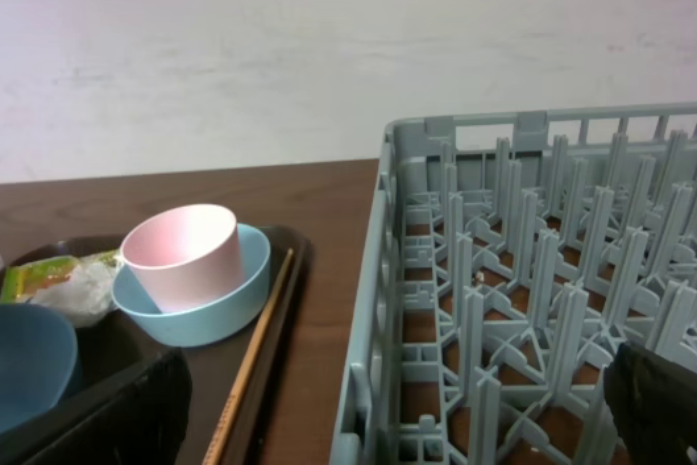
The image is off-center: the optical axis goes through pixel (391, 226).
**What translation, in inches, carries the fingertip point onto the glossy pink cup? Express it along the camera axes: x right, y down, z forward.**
-6.3, -0.7, 9.0

